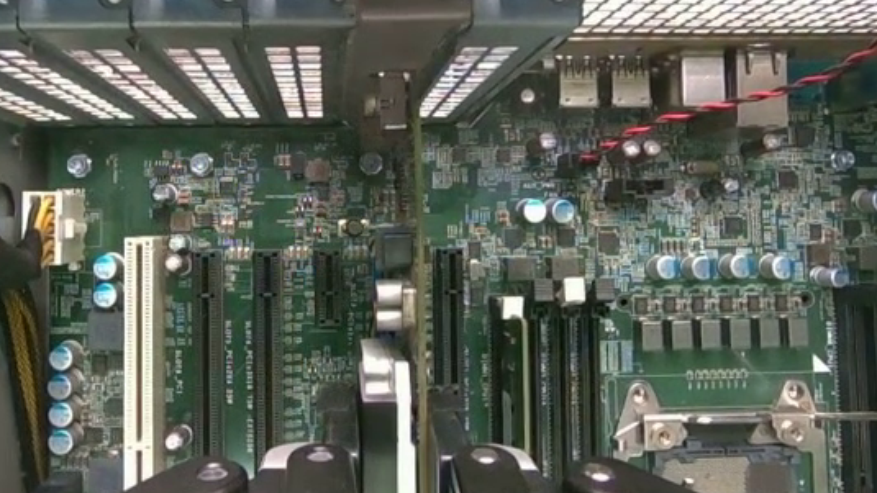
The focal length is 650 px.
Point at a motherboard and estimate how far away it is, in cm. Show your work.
Position in the image: (635, 305)
Endpoints: (50, 291), (836, 322)
Size in pixels = sqrt((836 - 50)^2 + (322 - 291)^2) = 787 px
Actual size: about 28.0 cm
Distance from the camera = focal length * actual size / size in pixels = 650 * 28.0 / 787 = 23.1 cm
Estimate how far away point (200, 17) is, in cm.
11.8
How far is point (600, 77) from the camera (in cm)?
22.1
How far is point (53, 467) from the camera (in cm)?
21.7
